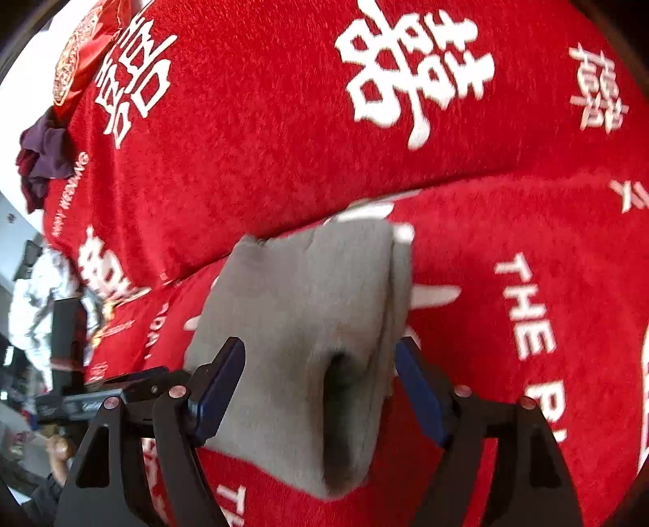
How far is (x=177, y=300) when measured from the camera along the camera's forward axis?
486 millimetres

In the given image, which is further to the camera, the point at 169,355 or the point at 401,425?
the point at 169,355

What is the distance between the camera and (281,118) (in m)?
0.252

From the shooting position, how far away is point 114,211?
0.421 m

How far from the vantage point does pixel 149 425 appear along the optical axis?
0.060m

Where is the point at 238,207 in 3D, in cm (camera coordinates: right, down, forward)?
(-11.9, -10.5, 34.8)

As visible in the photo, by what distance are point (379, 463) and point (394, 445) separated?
0.057 feet

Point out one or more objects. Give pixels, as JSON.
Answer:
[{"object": "grey garment", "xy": [308, 324]}]

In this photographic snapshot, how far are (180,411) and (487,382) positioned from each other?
18.9cm

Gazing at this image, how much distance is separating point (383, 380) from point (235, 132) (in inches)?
12.75

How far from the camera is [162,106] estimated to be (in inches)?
10.07

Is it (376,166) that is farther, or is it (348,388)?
(376,166)

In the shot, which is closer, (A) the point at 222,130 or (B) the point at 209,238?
(A) the point at 222,130

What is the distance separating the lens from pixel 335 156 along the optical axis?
0.276 m

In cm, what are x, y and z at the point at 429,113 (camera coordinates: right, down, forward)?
(12.4, -18.4, 21.5)

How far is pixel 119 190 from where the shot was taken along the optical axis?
1.220 feet

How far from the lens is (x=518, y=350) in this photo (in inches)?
5.54

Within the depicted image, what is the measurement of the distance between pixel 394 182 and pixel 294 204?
140 millimetres
